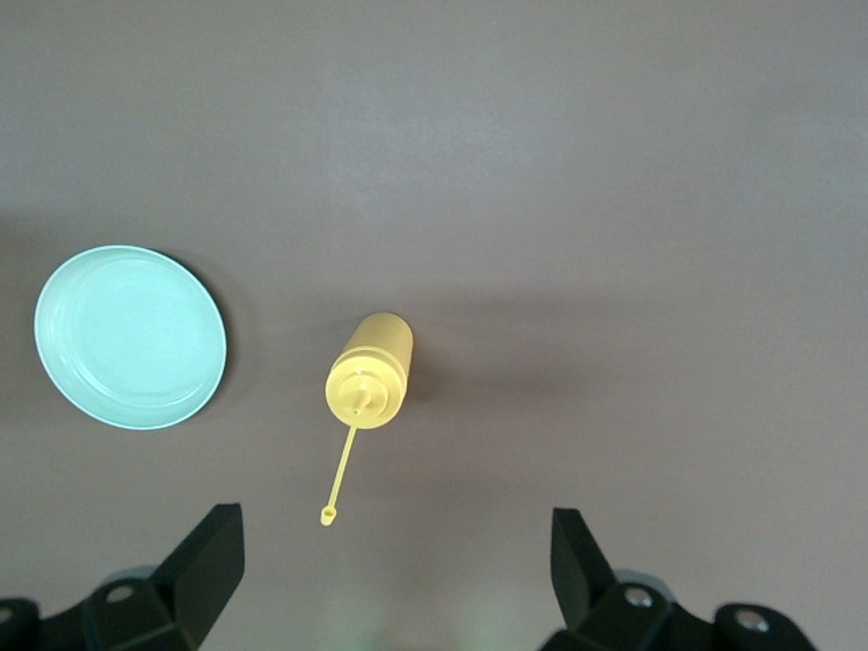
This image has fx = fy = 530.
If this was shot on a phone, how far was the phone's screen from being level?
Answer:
13 degrees
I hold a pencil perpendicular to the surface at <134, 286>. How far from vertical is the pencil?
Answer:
4 degrees
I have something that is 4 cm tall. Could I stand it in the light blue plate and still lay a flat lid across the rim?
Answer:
No
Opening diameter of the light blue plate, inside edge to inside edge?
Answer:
19 cm
